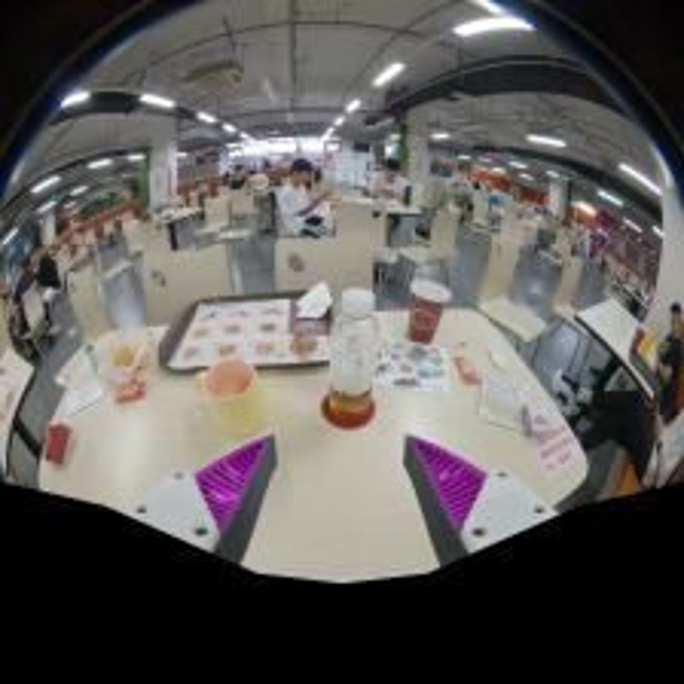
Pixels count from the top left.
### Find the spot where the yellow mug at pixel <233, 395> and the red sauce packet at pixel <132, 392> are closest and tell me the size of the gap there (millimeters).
Approximately 175 millimetres

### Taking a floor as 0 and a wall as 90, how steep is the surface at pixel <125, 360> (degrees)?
Approximately 5 degrees

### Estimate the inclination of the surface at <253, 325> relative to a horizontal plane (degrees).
Approximately 1 degree

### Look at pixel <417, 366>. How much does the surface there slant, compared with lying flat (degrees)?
Approximately 1 degree

